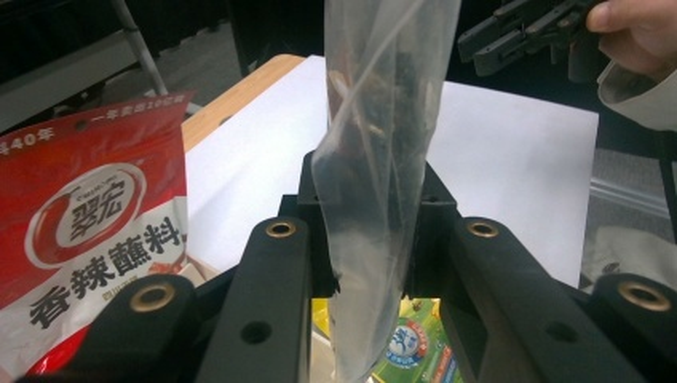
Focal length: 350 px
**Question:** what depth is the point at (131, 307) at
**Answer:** 5.8 centimetres.

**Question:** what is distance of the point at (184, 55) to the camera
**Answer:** 220.1 centimetres.

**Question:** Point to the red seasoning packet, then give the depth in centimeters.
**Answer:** (88, 232), 23.1 centimetres

